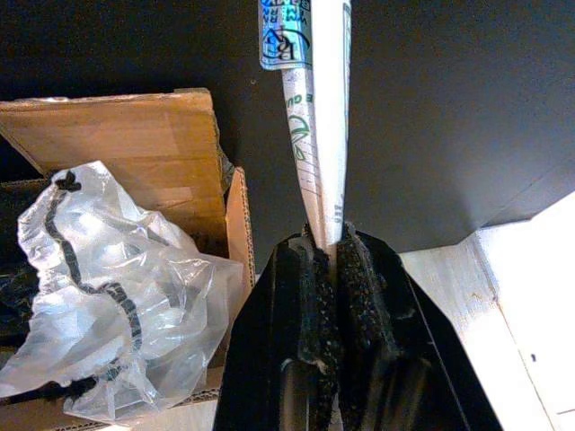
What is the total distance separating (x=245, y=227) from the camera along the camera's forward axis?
329mm

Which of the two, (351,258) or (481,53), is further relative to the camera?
(481,53)

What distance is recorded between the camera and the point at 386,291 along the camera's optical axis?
0.07 m

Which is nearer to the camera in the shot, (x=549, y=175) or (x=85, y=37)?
(x=85, y=37)

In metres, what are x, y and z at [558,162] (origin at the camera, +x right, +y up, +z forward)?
(0.376, 0.072, 0.513)

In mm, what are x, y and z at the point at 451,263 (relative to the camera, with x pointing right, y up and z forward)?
(324, -99, 735)

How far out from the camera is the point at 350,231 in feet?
0.28

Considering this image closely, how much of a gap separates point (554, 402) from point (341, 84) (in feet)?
2.58

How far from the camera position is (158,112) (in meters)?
0.25

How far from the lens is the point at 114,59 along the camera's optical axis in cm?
22.3

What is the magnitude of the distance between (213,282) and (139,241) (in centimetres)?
7.1

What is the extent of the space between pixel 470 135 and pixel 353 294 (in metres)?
0.38

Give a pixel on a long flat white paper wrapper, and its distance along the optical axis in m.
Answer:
(319, 116), 0.079 m

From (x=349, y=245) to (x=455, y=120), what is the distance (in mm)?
328

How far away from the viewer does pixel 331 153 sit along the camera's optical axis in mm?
80

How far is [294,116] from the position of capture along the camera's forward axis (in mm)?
82

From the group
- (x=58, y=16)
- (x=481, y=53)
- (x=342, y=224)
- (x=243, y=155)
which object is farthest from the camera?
(x=243, y=155)

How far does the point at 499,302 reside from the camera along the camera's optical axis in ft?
2.31
